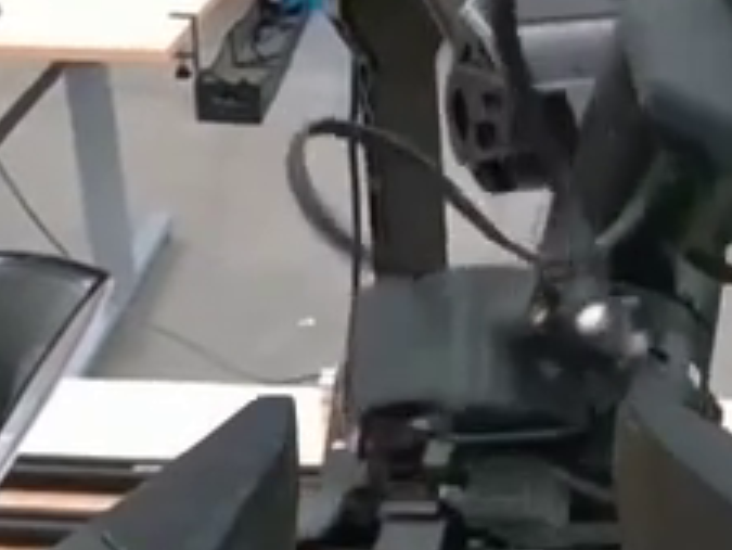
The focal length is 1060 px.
> Between point <47, 297> and point <297, 467>, which is further from where the shot was taken? Use a full sentence.
Depth comparison of point <297, 467> and point <47, 297>: the farther is point <47, 297>.
> Could you estimate how far point <164, 522> is from the camera? Use a full sentence.
The distance between the lens and point <164, 522> is 7.5 centimetres.
> Is point <287, 8> nearer to the camera than point <43, 323>, or the other way round? Use a full sentence.
Out of point <43, 323> and point <287, 8>, closest to the camera is point <43, 323>.
> depth from camera for point <297, 265>
Use a full sentence.
The camera is separated from point <297, 265> by 269.1 centimetres.
> How far back from the lens is point <92, 239>? Use a full sentence.
By my estimate, point <92, 239> is 243.7 centimetres from the camera.
> how far apart point <47, 297> and point <287, 8>
Use a full sentence.
The distance of point <47, 297> from point <287, 8> is about 224.6 centimetres.
